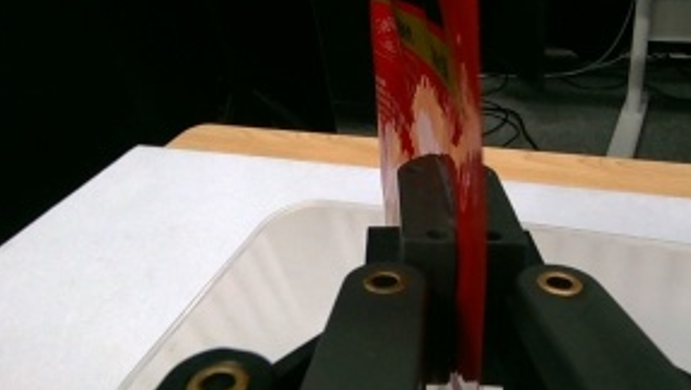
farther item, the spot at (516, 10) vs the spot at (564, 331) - the spot at (516, 10)
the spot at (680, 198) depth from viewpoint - 32 cm
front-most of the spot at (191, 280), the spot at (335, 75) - the spot at (191, 280)
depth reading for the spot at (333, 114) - 159 cm
